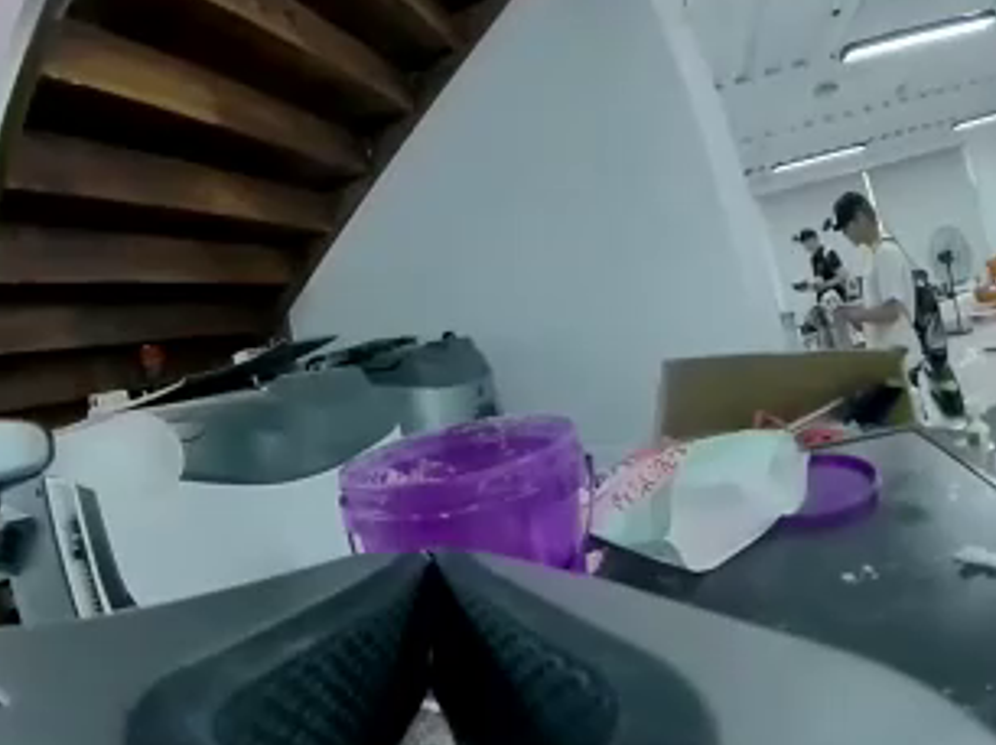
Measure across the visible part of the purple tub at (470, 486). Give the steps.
Actual size ~ 15.9 cm
Edge pixels: (340, 479), (590, 496)
Size in pixels = sqrt((590 - 340)**2 + (496 - 479)**2) = 251 px
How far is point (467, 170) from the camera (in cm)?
169.5
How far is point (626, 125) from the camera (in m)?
1.50
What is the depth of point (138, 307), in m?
1.57
